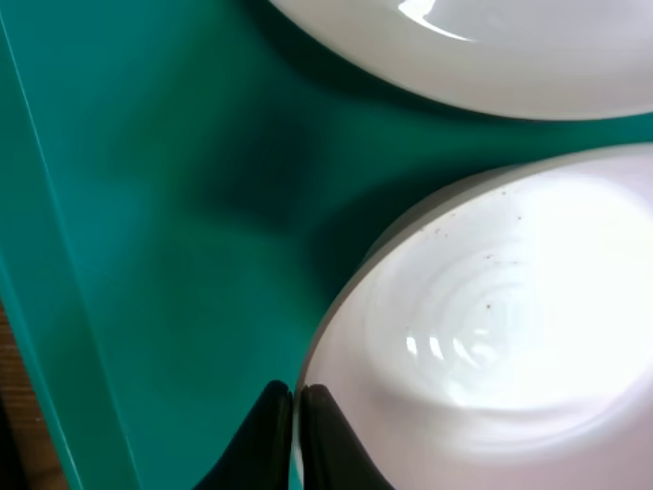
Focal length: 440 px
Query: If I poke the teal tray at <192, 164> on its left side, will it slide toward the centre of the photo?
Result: yes
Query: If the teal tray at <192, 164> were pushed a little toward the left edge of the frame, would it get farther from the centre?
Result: yes
